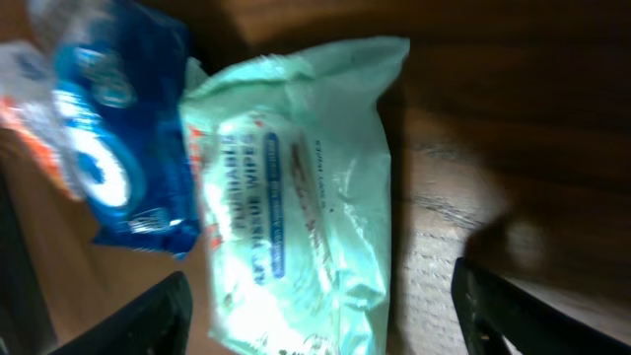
The correct sideways move for the gripper to avoid the blue biscuit packet is to the right.
The answer for where the pale green wipes pack is vertically in the image relative to the blue biscuit packet is down.
compared to the blue biscuit packet, the pale green wipes pack is more to the right in this shot.
